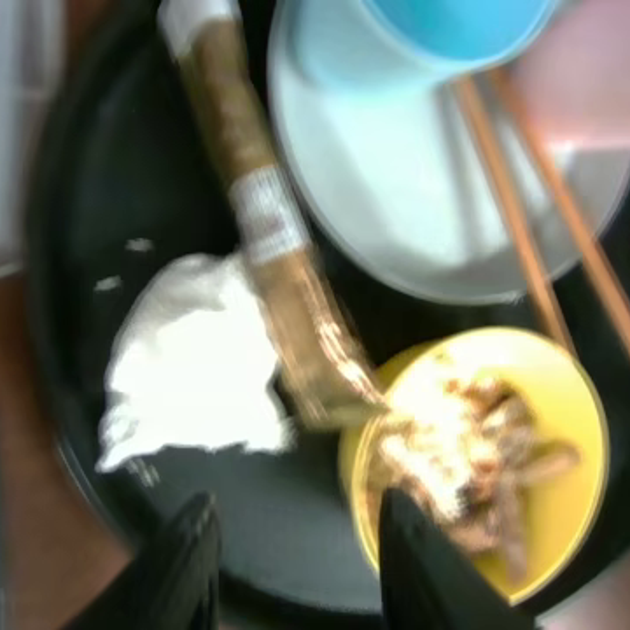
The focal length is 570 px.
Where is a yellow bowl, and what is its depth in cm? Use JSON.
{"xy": [522, 357], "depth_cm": 26.2}
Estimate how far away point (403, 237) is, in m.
0.27
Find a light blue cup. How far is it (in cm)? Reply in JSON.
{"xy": [375, 44], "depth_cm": 18.0}
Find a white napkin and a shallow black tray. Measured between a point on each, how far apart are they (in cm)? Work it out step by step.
White napkin: at (191, 366), depth ≈ 21.1 cm
Shallow black tray: at (125, 184), depth ≈ 22.9 cm
Gap across the image ≈ 7.8 cm
Depth gap = 22.9 - 21.1 = 1.8 cm
Distance = √(gap across the image² + depth gap²) = √(7.8² + 1.8²) = 8.0 cm
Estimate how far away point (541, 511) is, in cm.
26.4
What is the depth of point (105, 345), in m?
0.23
